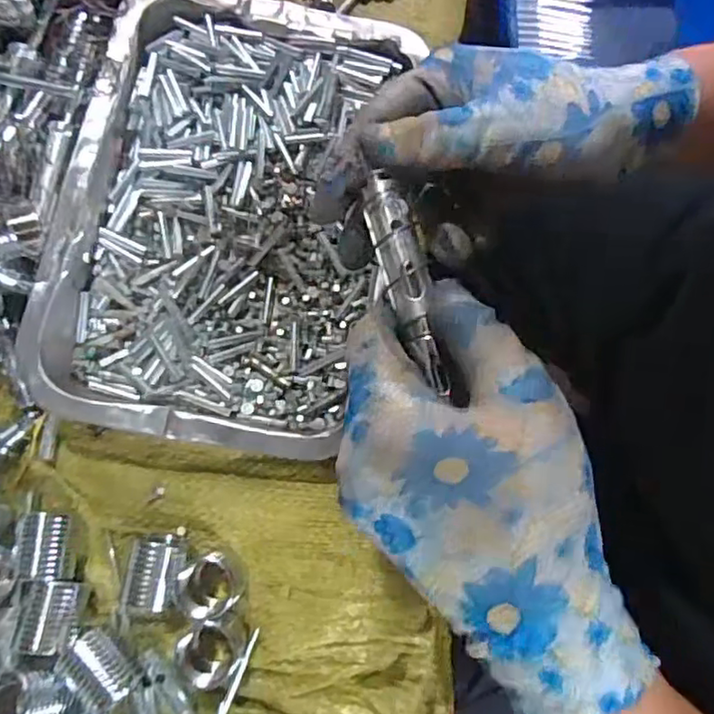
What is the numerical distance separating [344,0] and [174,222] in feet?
0.600

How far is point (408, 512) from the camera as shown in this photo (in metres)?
0.202

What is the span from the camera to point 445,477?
19.5 centimetres

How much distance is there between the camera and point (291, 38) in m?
0.373

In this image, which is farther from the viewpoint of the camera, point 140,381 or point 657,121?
point 140,381

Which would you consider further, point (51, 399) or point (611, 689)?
point (51, 399)

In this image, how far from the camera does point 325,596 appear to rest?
32.7 cm

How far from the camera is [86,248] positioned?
0.348 meters

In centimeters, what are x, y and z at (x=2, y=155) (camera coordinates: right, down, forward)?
(-18.4, -10.5, 33.9)

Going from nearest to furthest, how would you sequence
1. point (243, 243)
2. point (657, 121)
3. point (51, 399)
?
point (657, 121) < point (51, 399) < point (243, 243)

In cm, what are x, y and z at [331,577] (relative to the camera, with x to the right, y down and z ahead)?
(-1.3, 11.4, 33.0)

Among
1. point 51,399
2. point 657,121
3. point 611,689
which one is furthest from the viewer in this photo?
point 51,399

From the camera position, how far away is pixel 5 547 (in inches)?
13.23

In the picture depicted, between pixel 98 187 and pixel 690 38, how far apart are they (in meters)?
0.940

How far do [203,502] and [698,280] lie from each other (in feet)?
0.931

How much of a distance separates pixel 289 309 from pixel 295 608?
15.9 centimetres

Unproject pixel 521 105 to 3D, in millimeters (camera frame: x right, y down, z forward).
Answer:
(64, -99, 240)

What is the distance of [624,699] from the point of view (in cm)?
19.0

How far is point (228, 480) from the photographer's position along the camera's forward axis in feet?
1.127

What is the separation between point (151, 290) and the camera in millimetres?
351

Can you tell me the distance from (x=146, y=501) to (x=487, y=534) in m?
0.214

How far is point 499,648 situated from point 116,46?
1.173ft

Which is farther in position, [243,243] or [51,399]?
[243,243]
